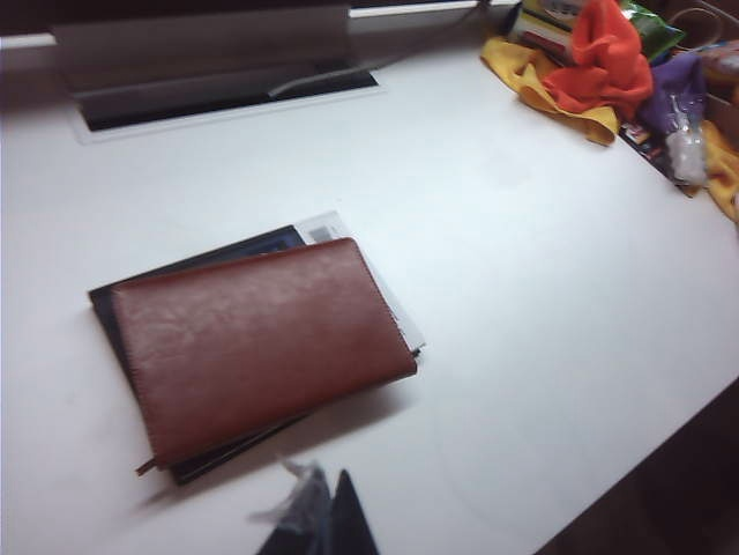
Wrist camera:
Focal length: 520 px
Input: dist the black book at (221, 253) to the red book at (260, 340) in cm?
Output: ~10.8 centimetres
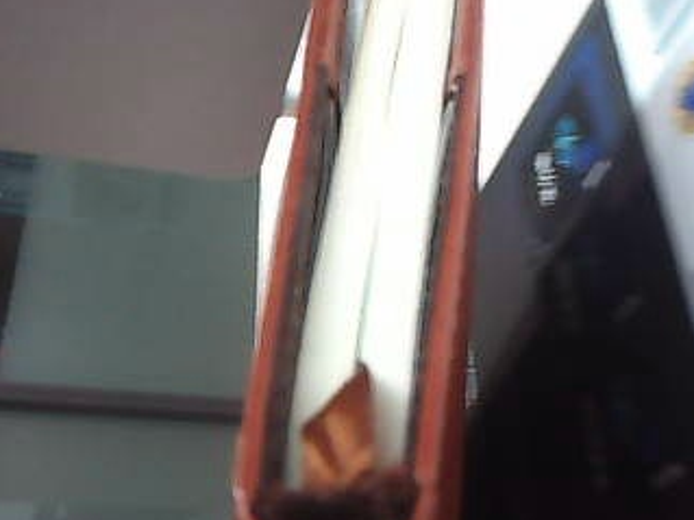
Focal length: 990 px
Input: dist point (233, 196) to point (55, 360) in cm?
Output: ~79.6 centimetres
